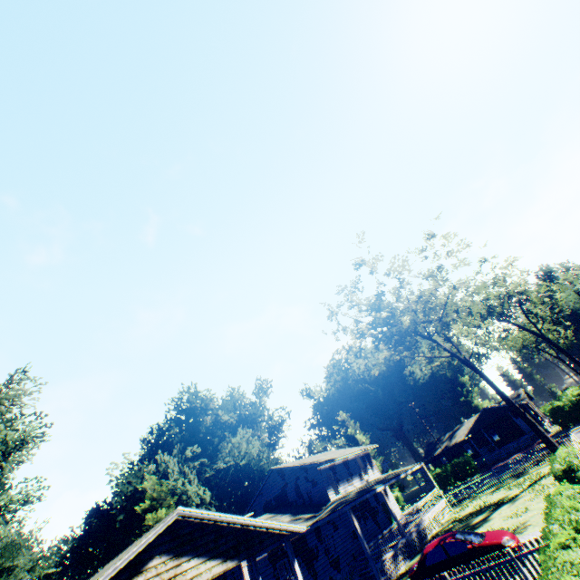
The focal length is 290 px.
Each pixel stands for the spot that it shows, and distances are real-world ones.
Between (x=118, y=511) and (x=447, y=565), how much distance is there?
3568 centimetres

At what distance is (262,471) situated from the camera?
41.3 meters

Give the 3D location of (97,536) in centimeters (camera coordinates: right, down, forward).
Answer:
(-2490, 3193, 3750)

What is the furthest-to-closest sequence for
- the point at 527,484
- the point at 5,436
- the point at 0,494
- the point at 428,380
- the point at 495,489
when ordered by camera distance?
1. the point at 428,380
2. the point at 0,494
3. the point at 5,436
4. the point at 495,489
5. the point at 527,484

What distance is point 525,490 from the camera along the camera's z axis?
20.8 m

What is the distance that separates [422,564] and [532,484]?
14.8m

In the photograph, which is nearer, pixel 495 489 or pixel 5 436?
pixel 495 489

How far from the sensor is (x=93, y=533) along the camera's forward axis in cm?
3747

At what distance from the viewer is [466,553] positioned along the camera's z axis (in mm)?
12156

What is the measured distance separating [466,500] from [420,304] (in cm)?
1975

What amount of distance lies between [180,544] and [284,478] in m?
22.0

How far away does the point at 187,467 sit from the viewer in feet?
124

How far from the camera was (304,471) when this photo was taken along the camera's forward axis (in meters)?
28.0

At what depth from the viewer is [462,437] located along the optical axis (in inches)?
2052

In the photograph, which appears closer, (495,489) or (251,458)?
(495,489)

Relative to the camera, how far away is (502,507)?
20047 millimetres

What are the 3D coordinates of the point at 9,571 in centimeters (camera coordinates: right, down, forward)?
(-4555, 4570, 4709)

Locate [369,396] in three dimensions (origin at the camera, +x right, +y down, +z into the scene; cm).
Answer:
(1962, 2635, 7175)

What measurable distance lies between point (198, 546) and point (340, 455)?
22.1 meters

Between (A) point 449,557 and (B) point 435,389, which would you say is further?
(B) point 435,389

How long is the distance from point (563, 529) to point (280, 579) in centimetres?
1820

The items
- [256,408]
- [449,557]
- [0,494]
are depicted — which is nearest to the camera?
[449,557]

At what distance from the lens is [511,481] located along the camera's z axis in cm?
2606
